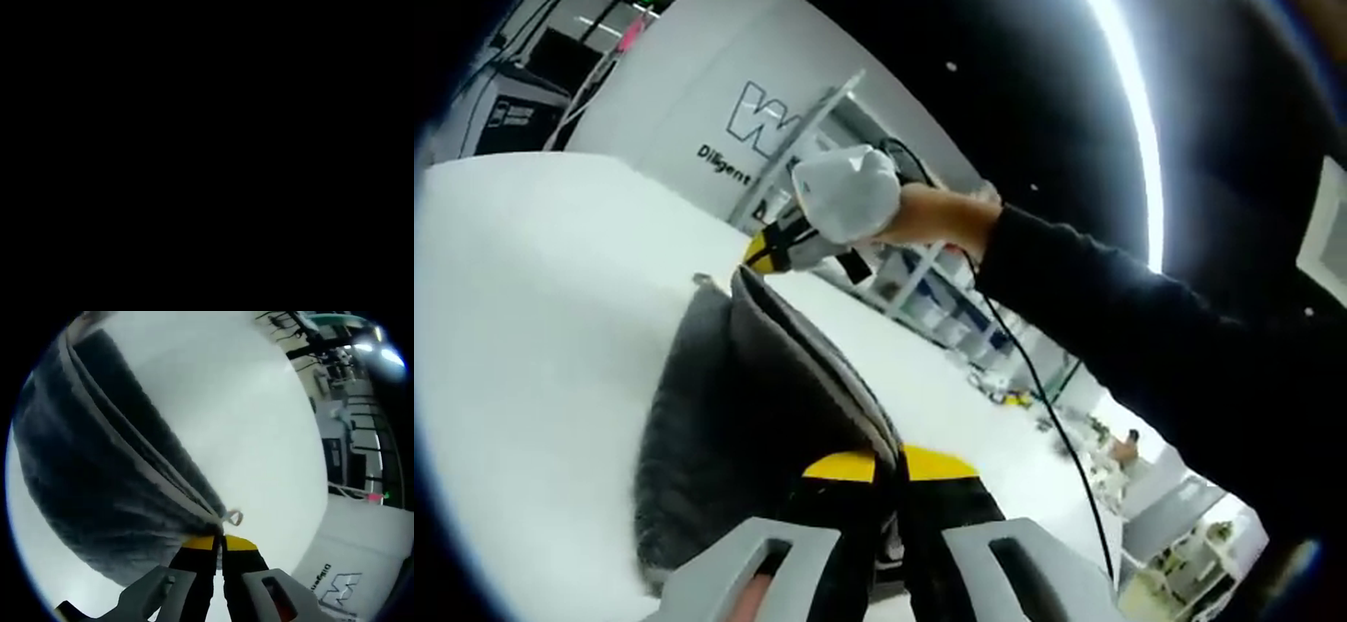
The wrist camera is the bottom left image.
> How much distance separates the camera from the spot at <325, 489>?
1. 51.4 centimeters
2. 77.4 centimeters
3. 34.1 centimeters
1
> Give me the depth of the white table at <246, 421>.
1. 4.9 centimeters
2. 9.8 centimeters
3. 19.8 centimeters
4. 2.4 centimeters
3
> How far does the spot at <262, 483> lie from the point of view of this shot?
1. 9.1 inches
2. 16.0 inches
1
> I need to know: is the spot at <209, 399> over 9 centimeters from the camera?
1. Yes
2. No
1
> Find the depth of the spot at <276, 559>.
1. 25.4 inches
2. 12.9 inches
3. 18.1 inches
2
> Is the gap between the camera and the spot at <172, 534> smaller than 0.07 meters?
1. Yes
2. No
2
